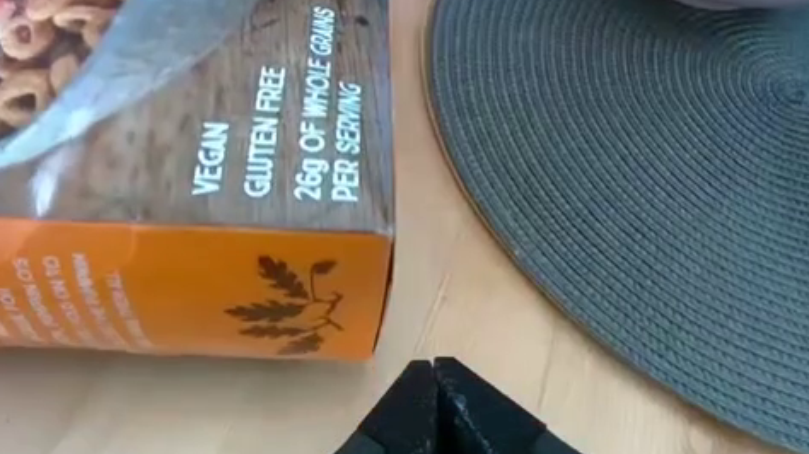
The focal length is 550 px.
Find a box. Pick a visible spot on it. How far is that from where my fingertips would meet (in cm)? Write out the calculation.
Where the fingertips would meet: at (428, 381), depth ≈ 11.0 cm
Box: at (185, 234), depth ≈ 12.2 cm
Forward = object depth − fingertip depth = 12.2 − 11.0 = 1.2 cm
Right of the fingertips ≈ -5.3 cm
Down from the fingertips ≈ -3.0 cm
Total distance = √(forward² + right² + down²) = √(1.2² + (-5.3)² + (-3.0)²) = 6.2 cm
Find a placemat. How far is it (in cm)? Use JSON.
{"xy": [654, 122], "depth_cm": 26.4}
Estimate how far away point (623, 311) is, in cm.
21.2
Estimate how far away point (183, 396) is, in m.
0.18
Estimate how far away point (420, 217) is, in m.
0.23
